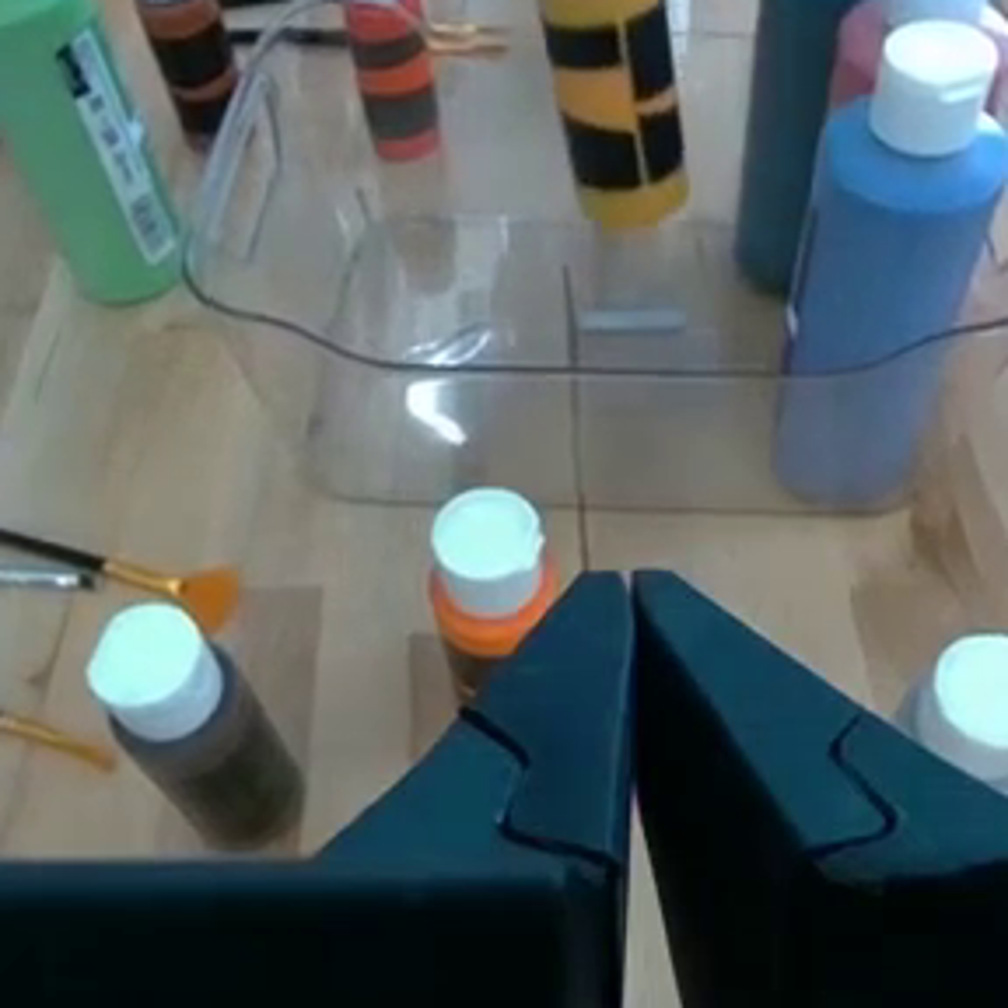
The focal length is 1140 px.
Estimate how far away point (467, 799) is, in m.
0.063
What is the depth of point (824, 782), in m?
0.066
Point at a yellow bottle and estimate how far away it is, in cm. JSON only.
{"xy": [603, 12], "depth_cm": 29.1}
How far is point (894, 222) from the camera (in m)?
0.288
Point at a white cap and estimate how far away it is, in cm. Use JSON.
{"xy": [152, 670], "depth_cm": 26.2}
